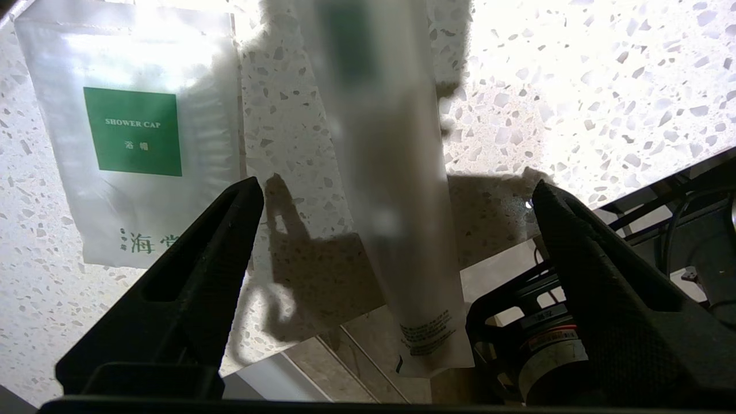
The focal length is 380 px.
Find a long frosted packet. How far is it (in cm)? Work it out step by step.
Location: (391, 172)
Edges: (344, 191), (447, 177)
Span in the image = √((447 - 344)² + (191 - 177)²) = 104 px
Real span ≈ 3.8 cm
Distance from the camera = focal length × real span / span in the image = 380 × 3.8 / 104 = 13.9 cm
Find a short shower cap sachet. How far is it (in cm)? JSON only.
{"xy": [131, 131], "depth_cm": 12.8}
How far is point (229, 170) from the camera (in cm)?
13.7
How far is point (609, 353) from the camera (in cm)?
9.3
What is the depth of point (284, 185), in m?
0.144
